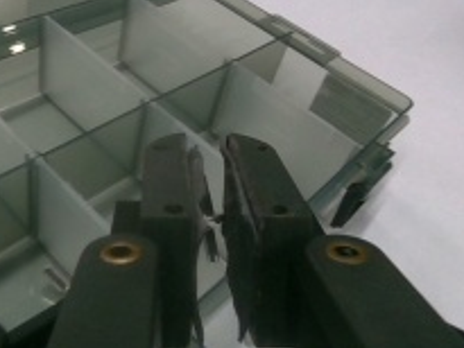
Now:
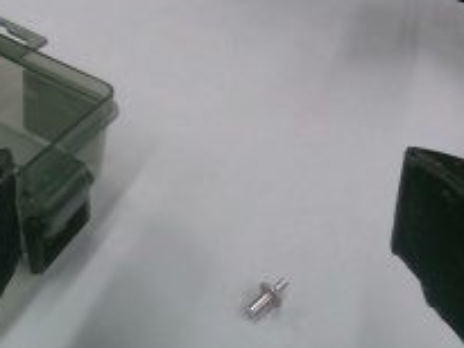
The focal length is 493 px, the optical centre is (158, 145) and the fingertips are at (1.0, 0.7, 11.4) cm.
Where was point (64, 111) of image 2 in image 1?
[354, 112]
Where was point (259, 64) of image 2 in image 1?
out of view
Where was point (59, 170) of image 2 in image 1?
[378, 155]
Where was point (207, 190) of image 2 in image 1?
[452, 197]
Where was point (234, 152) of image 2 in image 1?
out of view
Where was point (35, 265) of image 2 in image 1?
[337, 220]
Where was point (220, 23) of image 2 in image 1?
[447, 59]
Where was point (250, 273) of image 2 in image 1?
out of view
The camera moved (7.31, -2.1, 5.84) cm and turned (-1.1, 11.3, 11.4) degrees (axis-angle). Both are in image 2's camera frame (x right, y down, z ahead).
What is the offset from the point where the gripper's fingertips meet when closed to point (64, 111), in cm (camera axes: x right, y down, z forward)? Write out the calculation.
Match in image 1: (354, 112)
Lens distortion: small
Corrected for the turn = (354, 112) rotated by (1.1, -11.3, -11.4) degrees = (239, 78)
Parallax in x = 239 − 64 = 175 px
Pixels from centre = 239 − 158 = 81 px
Depth = (focal length × move right − pixels from centre × move ahead) / parallax = (493 × 7.31 − 81 × 5.84) / 175 = (3603.83 − 473.04) / 175 = 3130.79 / 175 = 17.9 cm
Right of the camera = (x − centre x) × depth / focal length = (64 − 158) × 17.9 / 493 = -3.4 cm
Down from the camera = (y − centre y) × depth / focal length = (111 − 145) × 17.9 / 493 = -1.2 cm
From the fingertips = (right, down, depth) − fingertips = (-3.4, -1.2, 17.9) − (1.0, 0.7, 11.4) = (-4.4, -1.9, 6.5) cm
Between the fingers? no
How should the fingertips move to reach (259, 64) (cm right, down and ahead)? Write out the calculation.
Match in image 1: out of view, so can't triangulate
Estimated depth ≈ 27.0 cm
Right of the camera = (x − centre x) × depth / focal length = (259 − 158) × 27.0 / 493 = 5.5 cm
Down from the camera = (y − centre y) × depth / focal length = (64 − 145) × 27.0 / 493 = -4.4 cm
From the fingertips = (right, down, depth) − fingertips = (5.5, -4.4, 27.0) − (1.0, 0.7, 11.4) = (4.5, -5.1, 15.6) cm
Between the fingers? no
